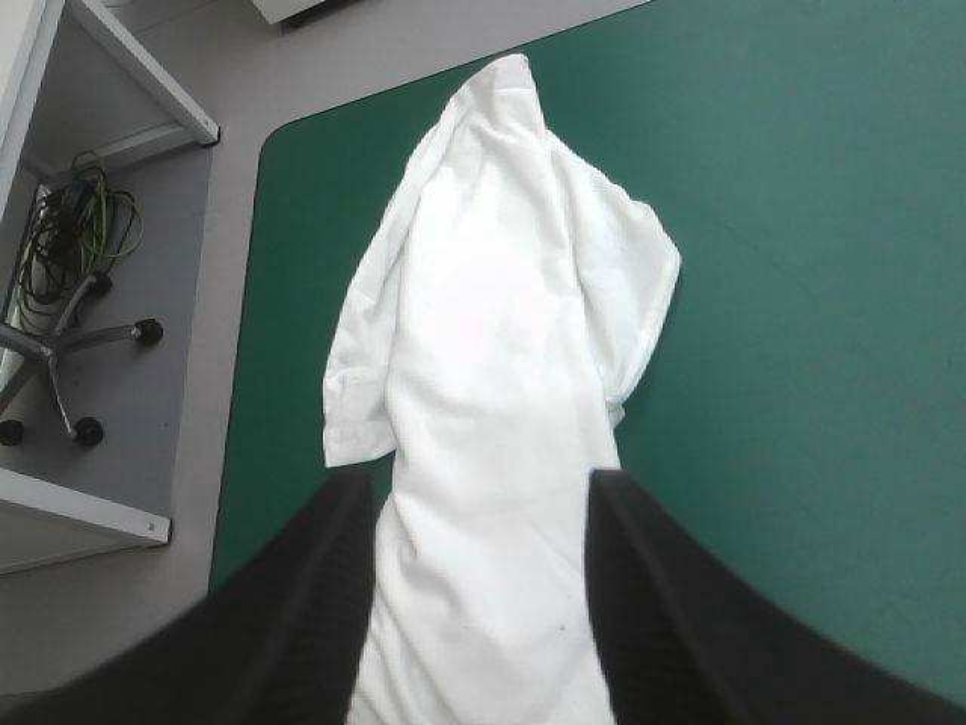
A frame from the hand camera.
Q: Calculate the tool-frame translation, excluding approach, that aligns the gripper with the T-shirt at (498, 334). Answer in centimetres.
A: right 1.6 centimetres, down 10.8 centimetres
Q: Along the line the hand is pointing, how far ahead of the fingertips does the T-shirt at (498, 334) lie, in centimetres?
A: 35.7 centimetres
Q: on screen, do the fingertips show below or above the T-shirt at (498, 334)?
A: below
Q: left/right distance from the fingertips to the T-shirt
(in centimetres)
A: right 1.6 centimetres
